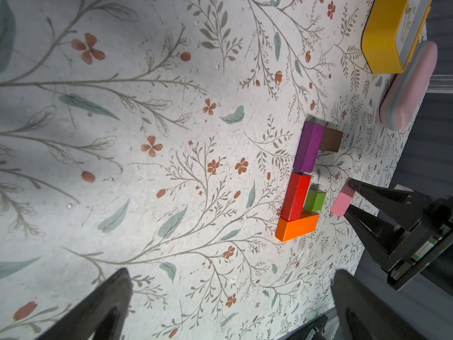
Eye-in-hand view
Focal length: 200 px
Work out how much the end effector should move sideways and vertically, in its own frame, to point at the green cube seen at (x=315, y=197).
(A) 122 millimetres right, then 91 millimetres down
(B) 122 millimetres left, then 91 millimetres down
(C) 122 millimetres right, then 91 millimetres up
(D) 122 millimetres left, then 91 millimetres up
(A)
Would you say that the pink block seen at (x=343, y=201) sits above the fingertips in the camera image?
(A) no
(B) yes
(B)
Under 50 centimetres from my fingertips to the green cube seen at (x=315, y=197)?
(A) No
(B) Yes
(B)
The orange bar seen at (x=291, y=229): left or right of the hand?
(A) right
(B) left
(A)
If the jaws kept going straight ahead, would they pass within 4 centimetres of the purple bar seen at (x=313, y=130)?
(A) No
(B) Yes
(A)
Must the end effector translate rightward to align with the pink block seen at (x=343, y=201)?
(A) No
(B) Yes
(B)
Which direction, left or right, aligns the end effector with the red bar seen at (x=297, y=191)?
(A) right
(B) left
(A)
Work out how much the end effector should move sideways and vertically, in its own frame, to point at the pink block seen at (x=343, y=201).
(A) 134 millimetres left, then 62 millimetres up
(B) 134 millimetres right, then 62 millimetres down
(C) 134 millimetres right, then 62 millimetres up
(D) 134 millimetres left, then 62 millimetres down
(B)
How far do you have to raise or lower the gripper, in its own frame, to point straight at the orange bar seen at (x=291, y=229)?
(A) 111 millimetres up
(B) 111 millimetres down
(B)
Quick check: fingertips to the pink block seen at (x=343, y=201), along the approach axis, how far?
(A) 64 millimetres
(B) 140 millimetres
(B)
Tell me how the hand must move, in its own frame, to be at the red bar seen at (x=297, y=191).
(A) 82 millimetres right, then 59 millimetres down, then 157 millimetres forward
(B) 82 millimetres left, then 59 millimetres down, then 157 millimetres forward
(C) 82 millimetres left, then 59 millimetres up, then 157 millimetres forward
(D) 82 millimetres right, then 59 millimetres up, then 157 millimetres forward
(A)
